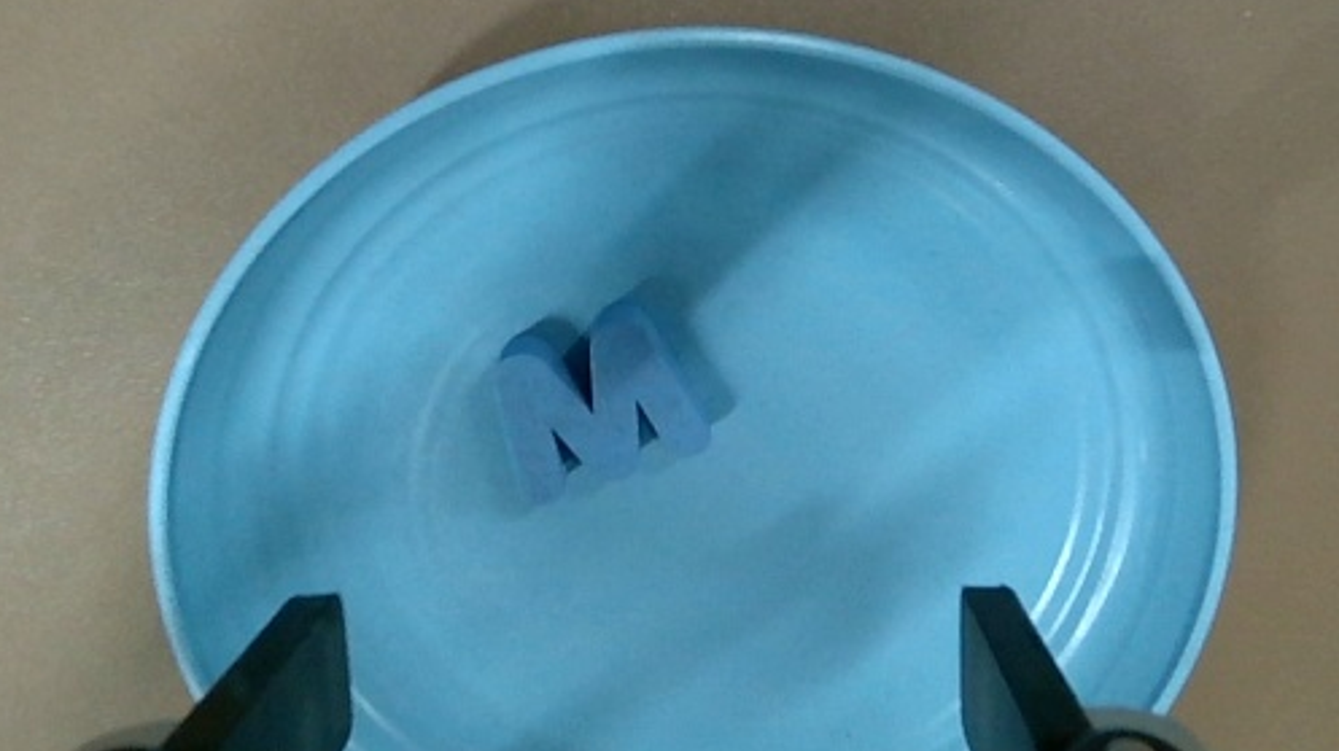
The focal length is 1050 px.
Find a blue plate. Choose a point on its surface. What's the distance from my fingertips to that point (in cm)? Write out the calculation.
Where the fingertips would meet: pixel (656, 604), depth ≈ 16.4 cm
Blue plate: pixel (949, 356), depth ≈ 20.4 cm
Ahead = object depth - fingertip depth = 20.4 - 16.4 = 4.0 cm
Right of the fingertips ≈ 5.5 cm
Down from the fingertips ≈ -3.4 cm
Distance = sqrt(ahead^2 + right^2 + down^2) = sqrt(4.0^2 + 5.5^2 + (-3.4)^2) = 7.6 cm
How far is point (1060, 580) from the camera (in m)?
0.218
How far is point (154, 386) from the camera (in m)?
0.200
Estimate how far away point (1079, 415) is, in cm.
20.6
